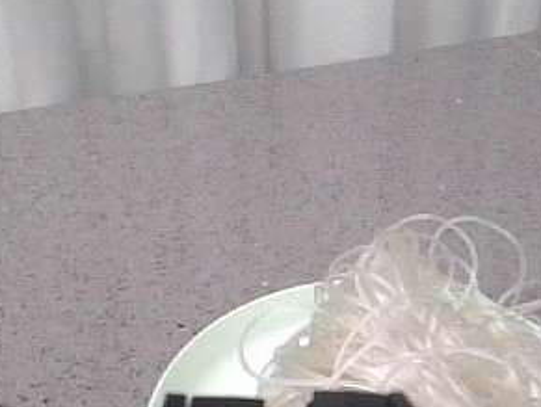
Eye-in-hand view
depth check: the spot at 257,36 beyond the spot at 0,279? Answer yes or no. yes
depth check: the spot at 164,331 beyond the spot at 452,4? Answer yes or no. no
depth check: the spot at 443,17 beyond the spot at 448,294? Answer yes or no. yes
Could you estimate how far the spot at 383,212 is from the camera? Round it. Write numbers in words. twenty inches
